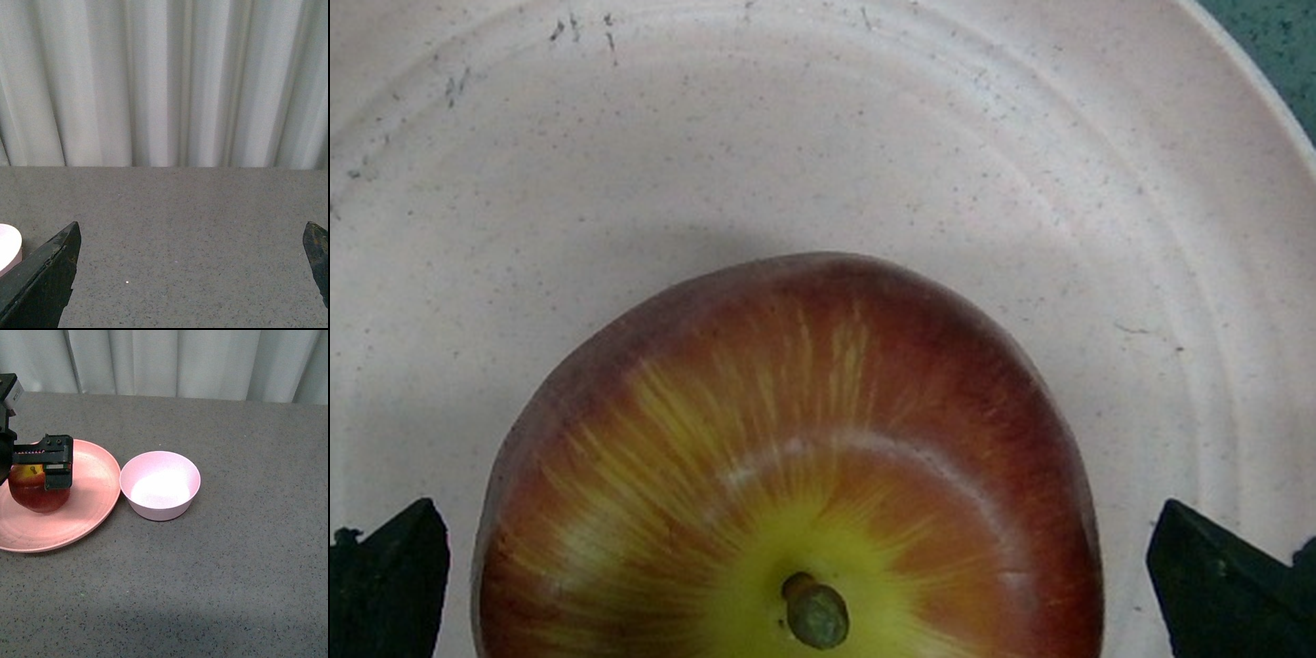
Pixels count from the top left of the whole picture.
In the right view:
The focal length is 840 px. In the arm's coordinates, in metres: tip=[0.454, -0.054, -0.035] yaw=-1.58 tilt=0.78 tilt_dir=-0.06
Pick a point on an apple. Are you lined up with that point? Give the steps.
Apple: pixel (788, 576)
Going straight down, the gripper lands at: (794, 531)
Offset right in the image ≈ -0.004 m
Offset up in the image ≈ -0.006 m
Image right, in the arm's axes = (cos(yaw), sin(yaw)) = (cos(-1.58), sin(-1.58)) = (-0.009, -1.000)
Image up, in the arm's axes = (-sin(yaw), cos(yaw)) = (1.000, -0.009)
Move = offset right × image right + offset up × image up = -0.004 × (-0.009, -1.000) + (-0.006) × (1.000, -0.009) = (-0.006, 0.004) m
Target = tip + move = (0.454, -0.054) + (-0.006, 0.004) = (0.448, -0.050) m
Distance to move = √((-0.006)² + 0.004²) = 0.007 m
Lined up (within 0.02 m)? 0.007 < 0.02, so yes
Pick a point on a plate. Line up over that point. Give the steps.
Plate: pixel (670, 91)
Going straight down, the gripper lands at: (794, 531)
Offset right in the image ≈ -0.017 m
Offset up in the image ≈ 0.083 m
Image right, in the arm's axes = (cos(yaw), sin(yaw)) = (cos(-1.58), sin(-1.58)) = (-0.009, -1.000)
Image up, in the arm's axes = (-sin(yaw), cos(yaw)) = (1.000, -0.009)
Move = offset right × image right + offset up × image up = -0.017 × (-0.009, -1.000) + 0.083 × (1.000, -0.009) = (0.083, 0.016) m
Target = tip + move = (0.454, -0.054) + (0.083, 0.016) = (0.537, -0.038) m
Distance to move = √(0.083² + 0.016²) = 0.085 m
Lined up before the move (within 0.02 m)? 0.085 ≥ 0.02, so no
